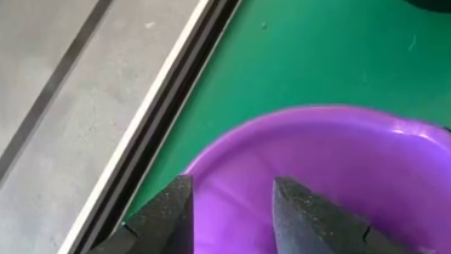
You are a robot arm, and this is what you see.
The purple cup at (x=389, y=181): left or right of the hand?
My answer: right.
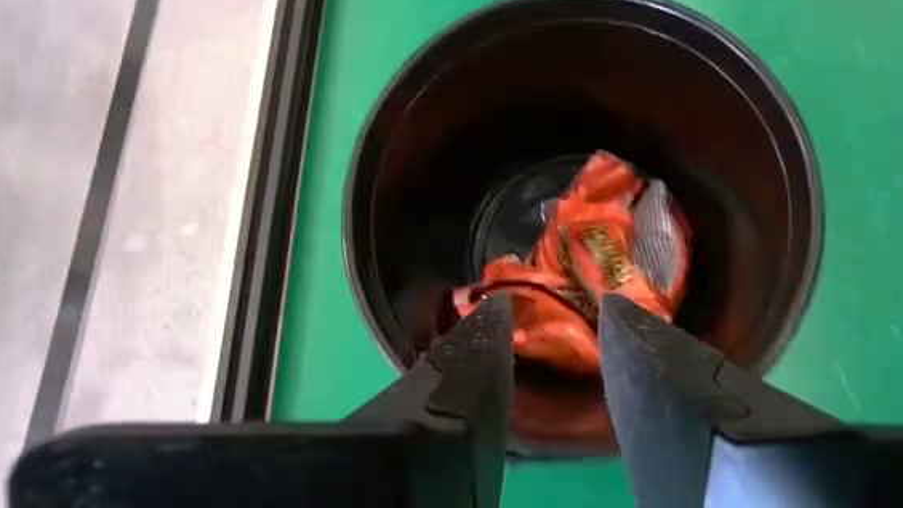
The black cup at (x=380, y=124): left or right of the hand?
My answer: left.
